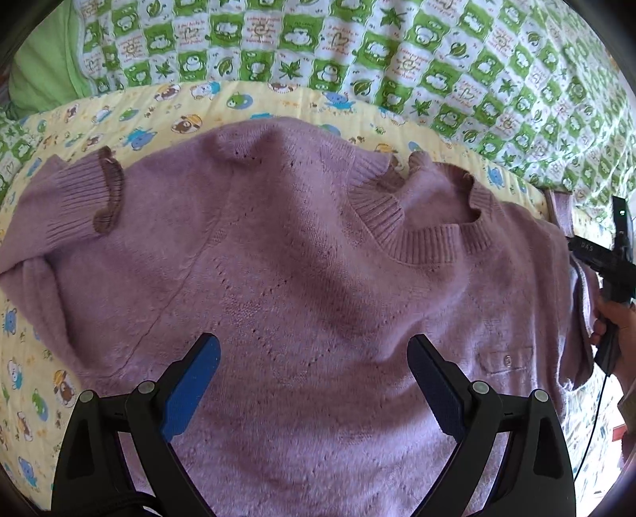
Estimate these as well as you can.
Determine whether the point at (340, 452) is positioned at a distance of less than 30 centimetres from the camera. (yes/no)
Yes
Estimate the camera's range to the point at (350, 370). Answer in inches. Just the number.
5.6
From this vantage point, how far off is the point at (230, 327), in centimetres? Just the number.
13.7
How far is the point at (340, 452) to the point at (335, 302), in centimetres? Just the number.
9.8
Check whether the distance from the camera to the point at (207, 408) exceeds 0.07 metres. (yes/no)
Yes
